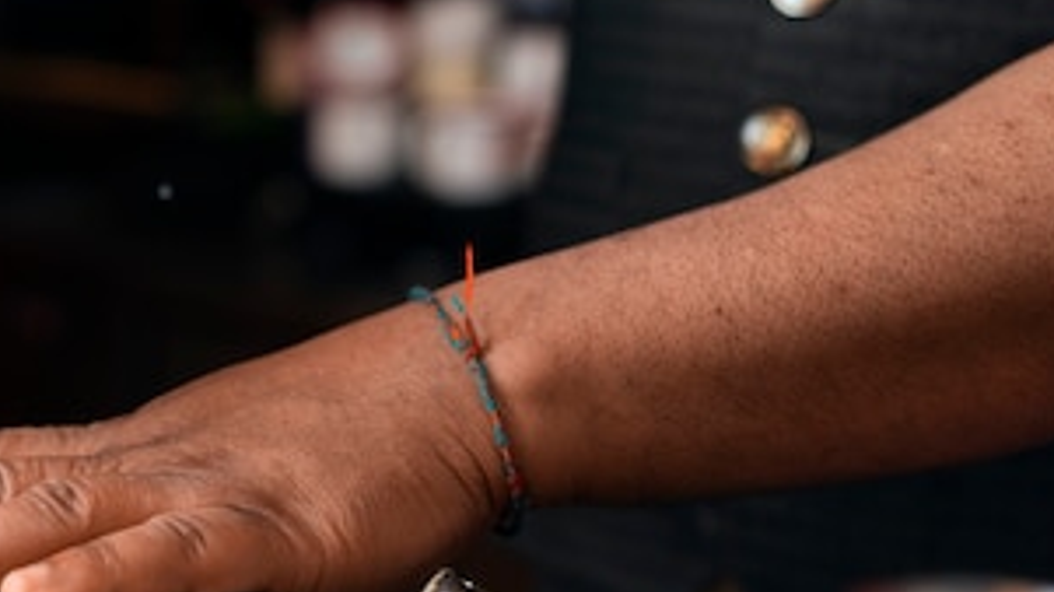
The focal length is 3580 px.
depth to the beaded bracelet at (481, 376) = 926 mm
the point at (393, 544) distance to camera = 887 mm
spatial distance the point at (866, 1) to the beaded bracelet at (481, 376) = 249 mm
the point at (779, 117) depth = 1118 mm
